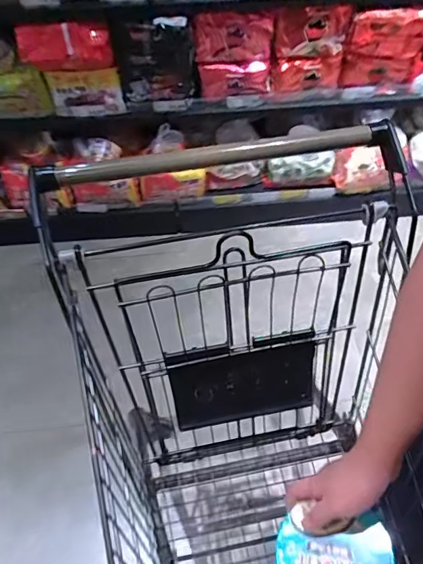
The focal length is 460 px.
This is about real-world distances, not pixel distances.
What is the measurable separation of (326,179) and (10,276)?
1.08 metres

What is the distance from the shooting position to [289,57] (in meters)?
1.17

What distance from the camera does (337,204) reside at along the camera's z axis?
1.46 meters

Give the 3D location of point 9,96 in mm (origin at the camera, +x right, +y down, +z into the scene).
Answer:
(-517, -476, 1185)

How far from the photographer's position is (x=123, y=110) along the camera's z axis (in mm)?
1259

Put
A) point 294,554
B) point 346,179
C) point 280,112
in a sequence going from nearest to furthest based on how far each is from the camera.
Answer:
point 294,554 → point 280,112 → point 346,179

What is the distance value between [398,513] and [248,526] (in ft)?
1.70

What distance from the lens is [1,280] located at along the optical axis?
1.48m

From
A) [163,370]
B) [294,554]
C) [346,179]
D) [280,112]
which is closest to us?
[294,554]

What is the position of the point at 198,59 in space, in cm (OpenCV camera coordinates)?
(-3.3, -56.7, 116.3)

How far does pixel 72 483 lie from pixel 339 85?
1.23 meters

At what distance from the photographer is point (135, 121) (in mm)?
1282

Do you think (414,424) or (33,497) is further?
(33,497)

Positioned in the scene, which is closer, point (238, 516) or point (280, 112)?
point (238, 516)

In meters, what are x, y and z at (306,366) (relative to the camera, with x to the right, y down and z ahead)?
(0.144, 0.128, 0.685)

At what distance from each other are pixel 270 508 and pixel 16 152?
3.959ft

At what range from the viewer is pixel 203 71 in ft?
3.91

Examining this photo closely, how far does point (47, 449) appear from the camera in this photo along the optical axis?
3.710 ft

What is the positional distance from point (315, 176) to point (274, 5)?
53.5cm

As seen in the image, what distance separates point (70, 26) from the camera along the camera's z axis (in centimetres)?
105.2

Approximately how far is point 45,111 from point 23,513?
3.309ft

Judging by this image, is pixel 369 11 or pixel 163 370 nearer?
pixel 163 370

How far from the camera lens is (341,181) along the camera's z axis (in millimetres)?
1479
